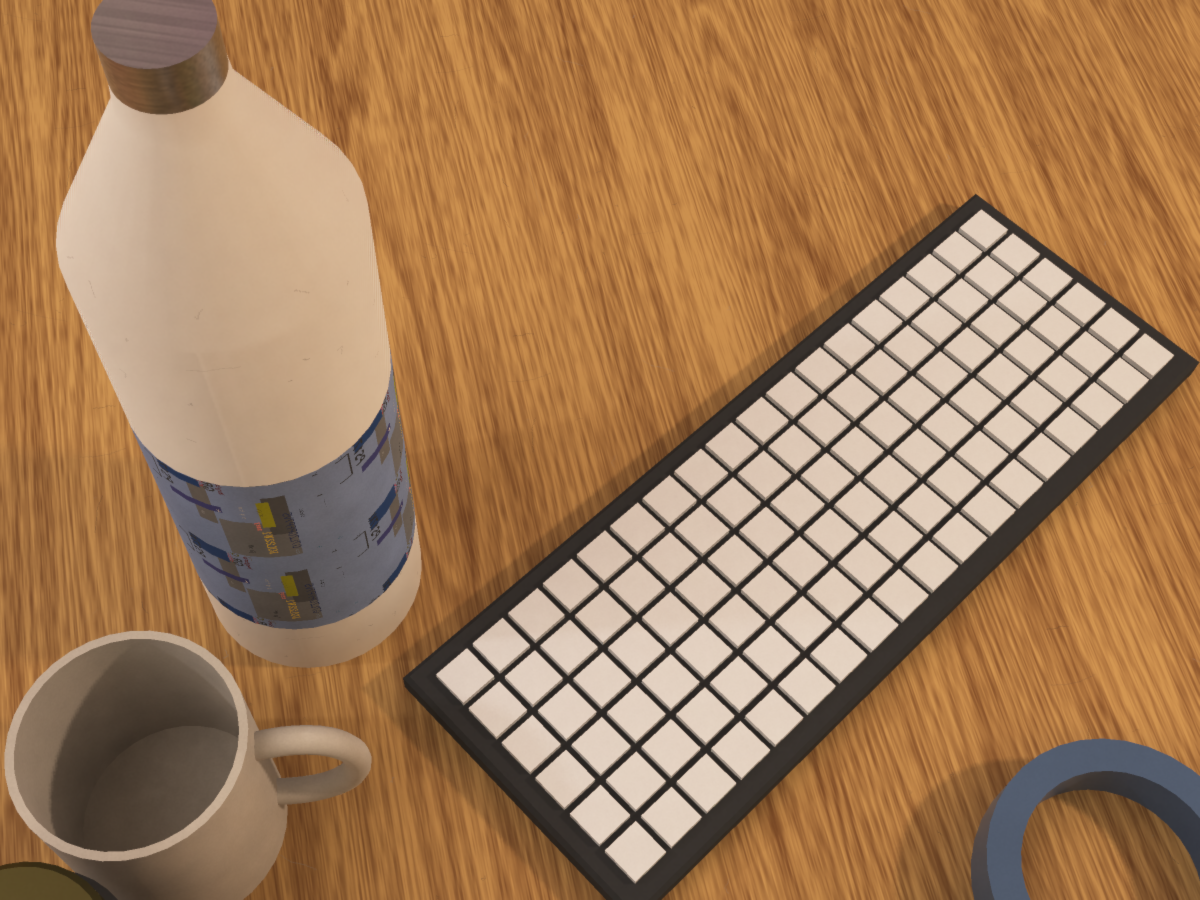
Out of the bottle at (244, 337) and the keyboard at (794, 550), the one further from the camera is the keyboard.
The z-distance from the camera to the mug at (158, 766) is 0.596 metres.
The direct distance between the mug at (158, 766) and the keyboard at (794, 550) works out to 0.266 metres.
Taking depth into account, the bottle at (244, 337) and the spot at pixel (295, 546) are 0.125 metres apart.
